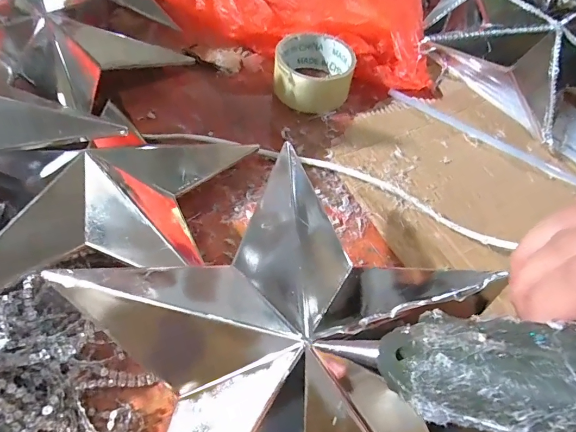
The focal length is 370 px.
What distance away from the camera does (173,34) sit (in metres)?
0.440

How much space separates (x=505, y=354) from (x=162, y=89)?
1.294ft

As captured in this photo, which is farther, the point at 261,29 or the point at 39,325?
the point at 261,29

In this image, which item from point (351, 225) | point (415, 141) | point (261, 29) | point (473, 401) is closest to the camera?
point (473, 401)

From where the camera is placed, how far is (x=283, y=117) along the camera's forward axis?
0.391m

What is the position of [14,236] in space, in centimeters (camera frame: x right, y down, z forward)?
(-23.1, 1.8, 31.5)

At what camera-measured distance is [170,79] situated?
40.8 cm

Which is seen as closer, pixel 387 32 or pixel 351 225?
pixel 351 225

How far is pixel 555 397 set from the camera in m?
0.097

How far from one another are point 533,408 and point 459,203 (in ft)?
0.870

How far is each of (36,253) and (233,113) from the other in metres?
0.225

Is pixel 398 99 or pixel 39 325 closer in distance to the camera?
pixel 39 325

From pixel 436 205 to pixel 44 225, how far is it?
0.356 metres

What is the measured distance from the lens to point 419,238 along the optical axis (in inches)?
12.38

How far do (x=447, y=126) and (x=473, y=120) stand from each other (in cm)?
3.7

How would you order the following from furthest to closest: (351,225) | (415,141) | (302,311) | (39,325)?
1. (415,141)
2. (351,225)
3. (39,325)
4. (302,311)

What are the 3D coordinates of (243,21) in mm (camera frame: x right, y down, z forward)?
(-51, -220, 422)

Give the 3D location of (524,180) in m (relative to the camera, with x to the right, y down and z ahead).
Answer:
(0.229, -0.034, 0.361)

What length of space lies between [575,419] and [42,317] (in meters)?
0.264

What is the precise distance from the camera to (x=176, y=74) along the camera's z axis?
41.1cm

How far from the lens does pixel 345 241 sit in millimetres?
314

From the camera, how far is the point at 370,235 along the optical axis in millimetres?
319

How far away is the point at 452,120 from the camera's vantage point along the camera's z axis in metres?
0.403
